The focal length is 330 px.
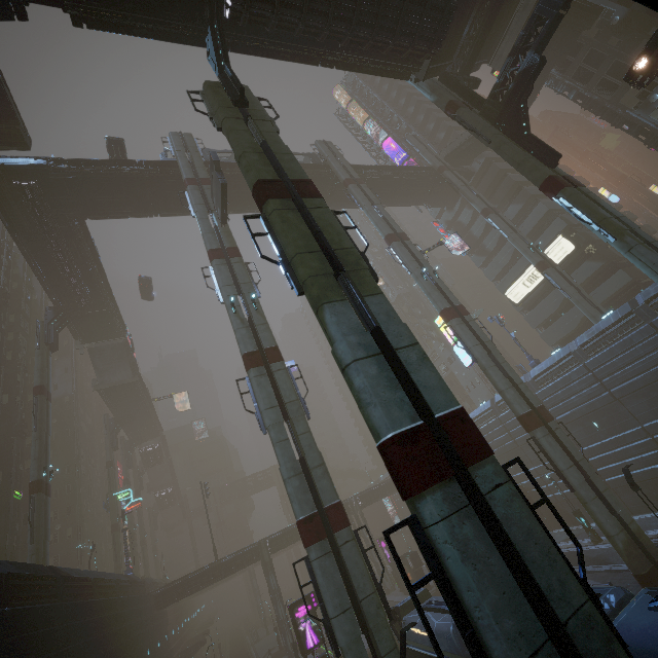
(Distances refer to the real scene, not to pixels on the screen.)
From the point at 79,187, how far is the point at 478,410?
48.3 meters

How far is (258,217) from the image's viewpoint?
1028cm

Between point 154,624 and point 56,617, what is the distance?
2679 cm

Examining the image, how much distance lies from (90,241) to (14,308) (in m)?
21.5

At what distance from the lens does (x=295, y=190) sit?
1076 cm

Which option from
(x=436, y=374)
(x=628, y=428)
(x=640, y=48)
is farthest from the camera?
(x=640, y=48)

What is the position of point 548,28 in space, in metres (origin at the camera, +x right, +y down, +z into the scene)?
(11.27, -15.44, 16.89)

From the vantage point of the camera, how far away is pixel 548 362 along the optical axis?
3259 centimetres

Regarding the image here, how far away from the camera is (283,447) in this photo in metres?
16.2

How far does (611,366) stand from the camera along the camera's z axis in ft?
89.4

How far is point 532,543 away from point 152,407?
208ft

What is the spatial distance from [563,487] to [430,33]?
39.5 m

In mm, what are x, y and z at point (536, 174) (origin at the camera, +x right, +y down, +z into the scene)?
(11157, -8333, 17719)

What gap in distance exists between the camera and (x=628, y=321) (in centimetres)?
2620

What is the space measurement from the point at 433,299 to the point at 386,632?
20.4 m

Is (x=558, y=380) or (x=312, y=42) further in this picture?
(x=558, y=380)

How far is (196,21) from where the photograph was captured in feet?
47.7

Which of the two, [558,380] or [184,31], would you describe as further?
[558,380]

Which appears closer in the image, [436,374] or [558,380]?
[436,374]

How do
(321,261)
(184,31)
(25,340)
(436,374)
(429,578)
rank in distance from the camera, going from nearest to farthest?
(429,578), (436,374), (321,261), (184,31), (25,340)

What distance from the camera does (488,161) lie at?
46688 mm

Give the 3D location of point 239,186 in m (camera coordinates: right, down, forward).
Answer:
(-9.40, -14.88, 34.38)

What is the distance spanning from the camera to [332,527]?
14586 mm
